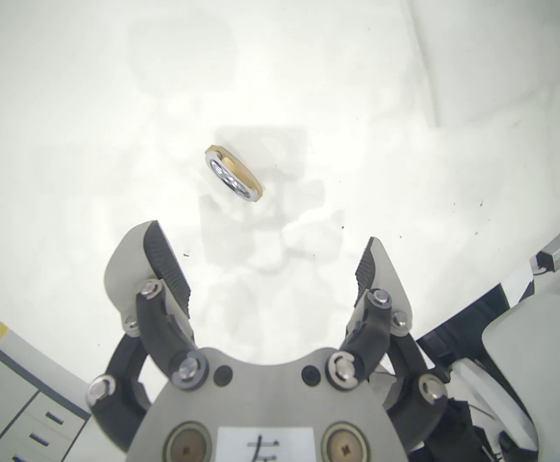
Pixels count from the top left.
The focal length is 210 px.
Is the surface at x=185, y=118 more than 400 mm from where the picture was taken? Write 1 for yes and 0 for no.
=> 0
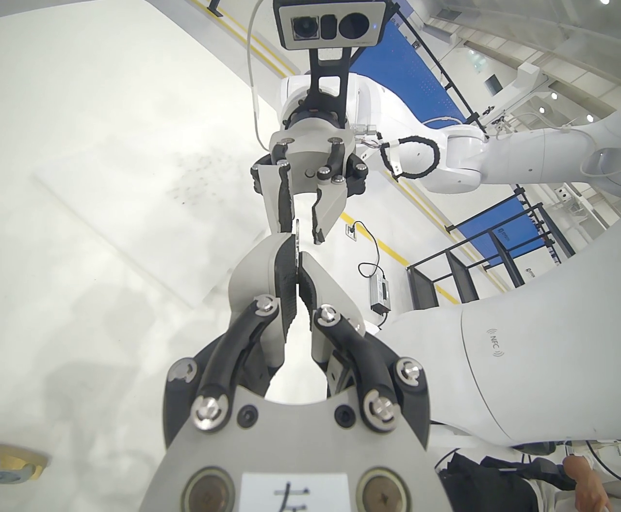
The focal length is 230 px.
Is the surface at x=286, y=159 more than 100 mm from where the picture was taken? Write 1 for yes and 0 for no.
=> 1
